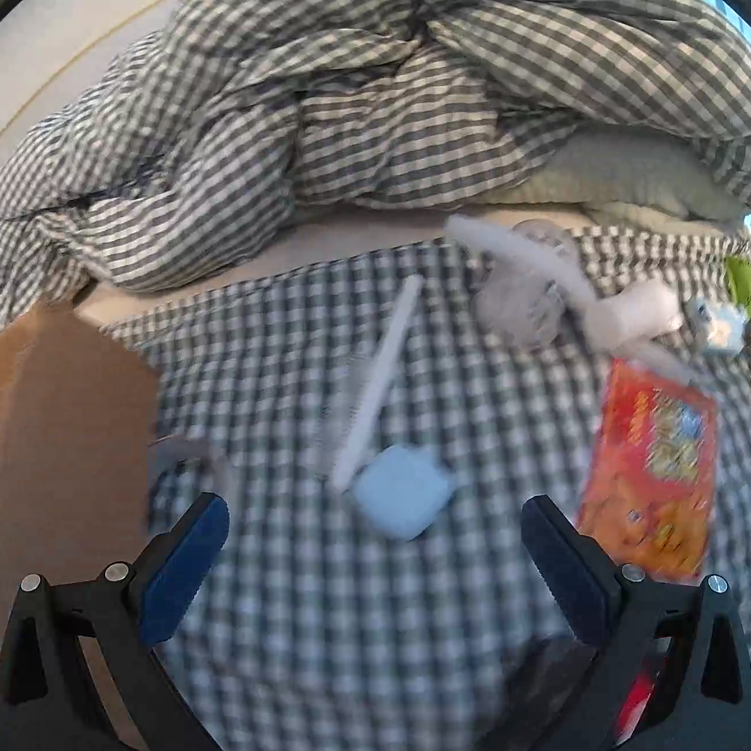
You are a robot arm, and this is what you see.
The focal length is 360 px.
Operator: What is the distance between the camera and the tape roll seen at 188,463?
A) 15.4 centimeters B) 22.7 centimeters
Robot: B)
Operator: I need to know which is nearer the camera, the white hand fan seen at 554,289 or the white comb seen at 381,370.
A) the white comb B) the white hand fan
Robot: B)
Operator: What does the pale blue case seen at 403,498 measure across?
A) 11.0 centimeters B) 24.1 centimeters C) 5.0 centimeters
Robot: C)
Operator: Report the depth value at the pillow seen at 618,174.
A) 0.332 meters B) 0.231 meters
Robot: B)
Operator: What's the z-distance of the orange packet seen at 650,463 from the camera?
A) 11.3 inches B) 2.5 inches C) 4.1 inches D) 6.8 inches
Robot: D)
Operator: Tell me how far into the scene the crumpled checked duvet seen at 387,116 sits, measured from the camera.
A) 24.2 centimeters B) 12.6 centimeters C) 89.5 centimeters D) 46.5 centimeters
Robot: A)
